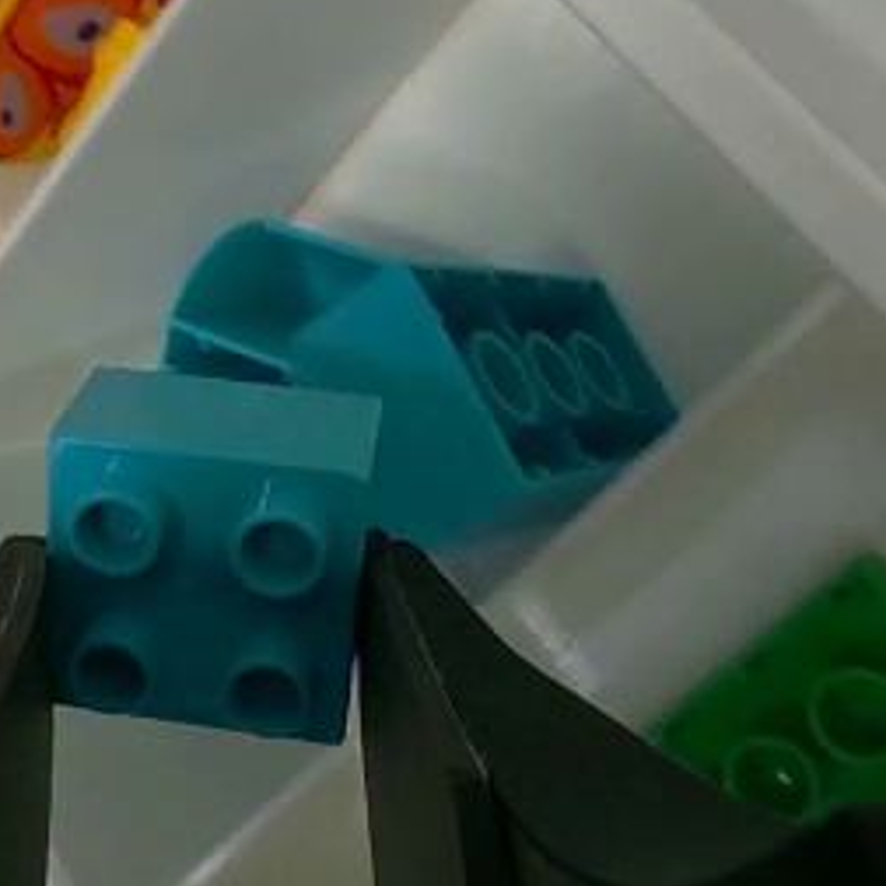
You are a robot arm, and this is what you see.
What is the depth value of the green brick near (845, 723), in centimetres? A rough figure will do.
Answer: 19 centimetres
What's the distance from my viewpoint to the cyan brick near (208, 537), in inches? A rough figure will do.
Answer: 5 inches
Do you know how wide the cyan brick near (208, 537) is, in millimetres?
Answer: 30 millimetres
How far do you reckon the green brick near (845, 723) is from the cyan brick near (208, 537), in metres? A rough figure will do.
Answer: 0.11 metres
